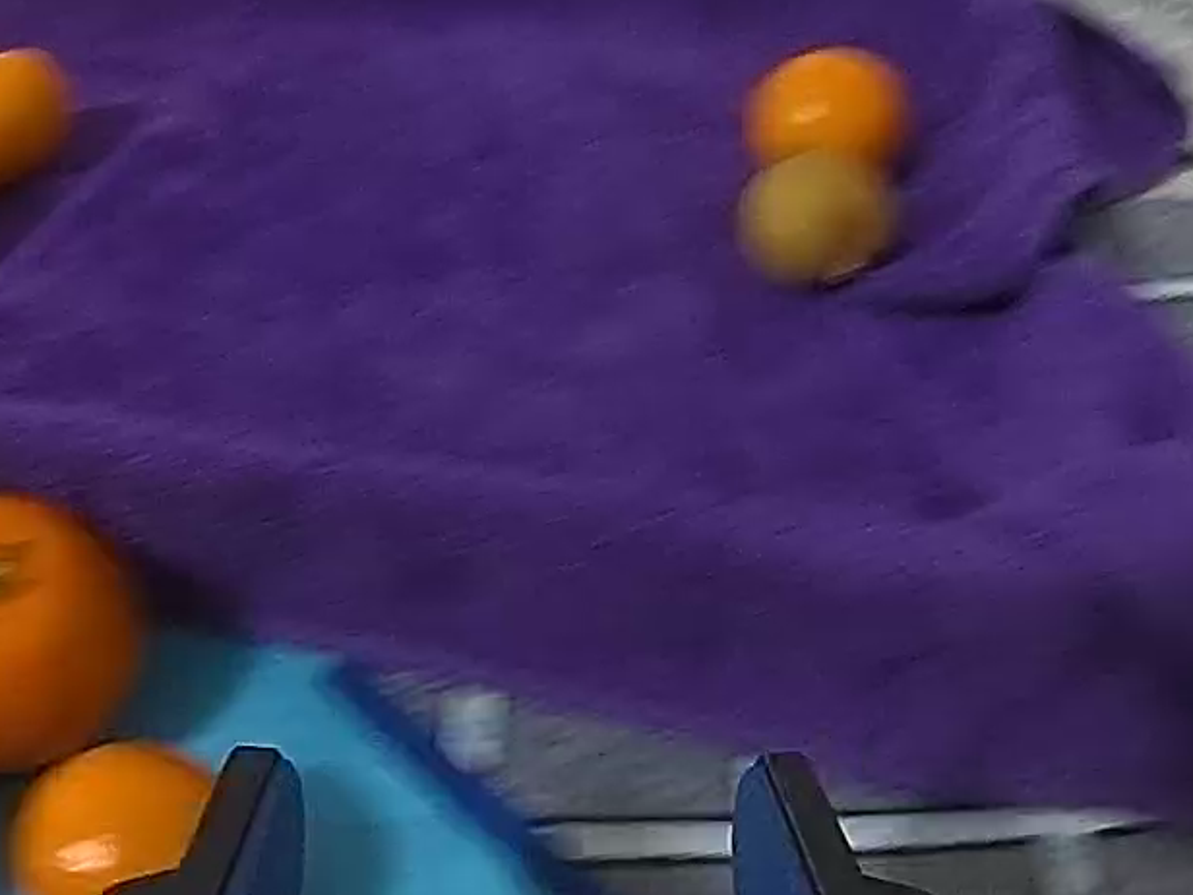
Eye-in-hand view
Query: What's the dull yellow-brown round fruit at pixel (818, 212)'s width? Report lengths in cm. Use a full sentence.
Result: A gripper closing on the dull yellow-brown round fruit at pixel (818, 212) needs an opening of about 3.0 centimetres.
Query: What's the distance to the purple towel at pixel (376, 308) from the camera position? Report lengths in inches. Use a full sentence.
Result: The distance between the lens and the purple towel at pixel (376, 308) is 9.1 inches.
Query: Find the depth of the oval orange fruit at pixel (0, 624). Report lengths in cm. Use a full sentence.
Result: The oval orange fruit at pixel (0, 624) has a depth from the camera of 15.6 centimetres.
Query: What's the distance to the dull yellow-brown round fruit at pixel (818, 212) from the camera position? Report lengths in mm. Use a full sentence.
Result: The dull yellow-brown round fruit at pixel (818, 212) appears at a camera distance of 214 millimetres.
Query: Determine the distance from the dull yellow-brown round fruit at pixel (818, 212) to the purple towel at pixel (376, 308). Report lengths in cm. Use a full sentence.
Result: Taking depth into account, the dull yellow-brown round fruit at pixel (818, 212) and the purple towel at pixel (376, 308) are 8.7 centimetres apart.
